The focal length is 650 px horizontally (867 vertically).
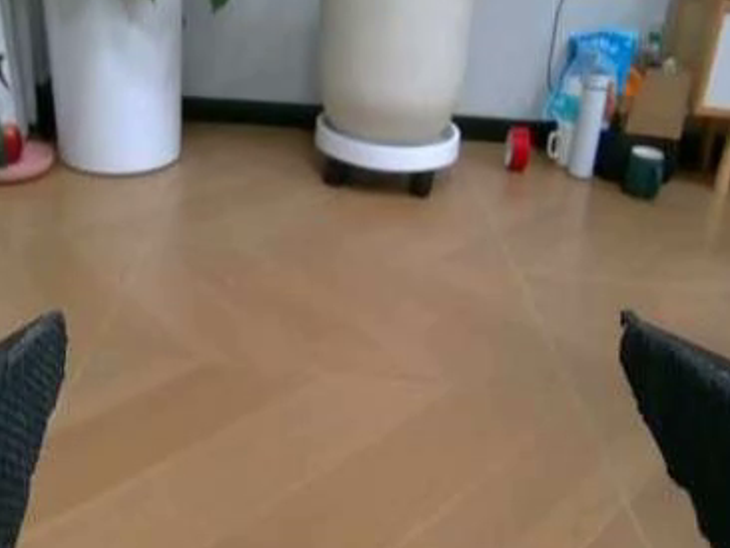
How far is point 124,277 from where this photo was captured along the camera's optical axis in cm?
125.6

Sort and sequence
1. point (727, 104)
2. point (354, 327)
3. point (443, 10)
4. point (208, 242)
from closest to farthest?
1. point (354, 327)
2. point (208, 242)
3. point (443, 10)
4. point (727, 104)

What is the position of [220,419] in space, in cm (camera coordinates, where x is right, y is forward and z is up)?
(-22.0, 95.2, -16.6)

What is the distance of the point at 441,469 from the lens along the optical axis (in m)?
0.927

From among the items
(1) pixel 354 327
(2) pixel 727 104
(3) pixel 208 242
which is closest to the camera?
(1) pixel 354 327

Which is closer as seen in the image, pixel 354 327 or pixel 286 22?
pixel 354 327

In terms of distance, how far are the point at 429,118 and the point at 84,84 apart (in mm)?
897

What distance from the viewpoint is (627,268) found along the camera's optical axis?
153.8 cm

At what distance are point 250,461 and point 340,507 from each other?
0.140 m

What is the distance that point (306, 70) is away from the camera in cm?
217.3

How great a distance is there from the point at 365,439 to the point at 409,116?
87.4cm

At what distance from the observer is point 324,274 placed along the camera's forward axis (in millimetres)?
1367

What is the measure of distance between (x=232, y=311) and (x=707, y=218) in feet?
4.302

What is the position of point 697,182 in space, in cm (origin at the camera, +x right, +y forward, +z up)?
(96.9, 207.0, 19.8)

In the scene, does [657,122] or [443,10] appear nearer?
[443,10]

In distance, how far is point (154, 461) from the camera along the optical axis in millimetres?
861

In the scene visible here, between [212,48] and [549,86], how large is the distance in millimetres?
1107

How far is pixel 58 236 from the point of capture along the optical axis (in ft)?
4.528

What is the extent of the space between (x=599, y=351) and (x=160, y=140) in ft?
3.876

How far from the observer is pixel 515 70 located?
7.213 feet

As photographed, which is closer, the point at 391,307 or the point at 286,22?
the point at 391,307

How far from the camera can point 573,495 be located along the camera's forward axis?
924mm

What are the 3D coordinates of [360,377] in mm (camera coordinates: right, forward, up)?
(-11, 1079, -130)
